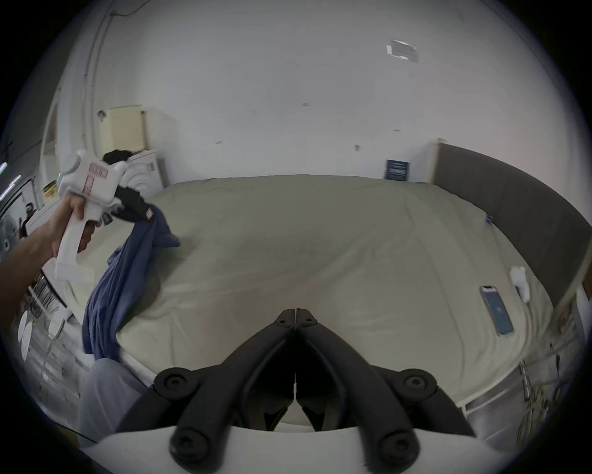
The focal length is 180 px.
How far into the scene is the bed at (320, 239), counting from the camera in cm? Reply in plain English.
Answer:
I'd say 45.1 centimeters.
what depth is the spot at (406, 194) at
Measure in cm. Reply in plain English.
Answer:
71.4 centimeters.
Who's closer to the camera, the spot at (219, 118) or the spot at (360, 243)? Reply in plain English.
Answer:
The spot at (360, 243) is the nearer one.
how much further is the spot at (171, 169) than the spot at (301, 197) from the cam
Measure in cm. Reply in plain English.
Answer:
Looks like 56.6 centimeters.
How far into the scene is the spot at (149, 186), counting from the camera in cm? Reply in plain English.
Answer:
Estimated at 106.3 centimeters.
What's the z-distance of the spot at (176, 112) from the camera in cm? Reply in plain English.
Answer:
Estimated at 97.5 centimeters.
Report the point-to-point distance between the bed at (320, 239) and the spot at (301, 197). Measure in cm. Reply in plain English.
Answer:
approx 30.3 centimeters
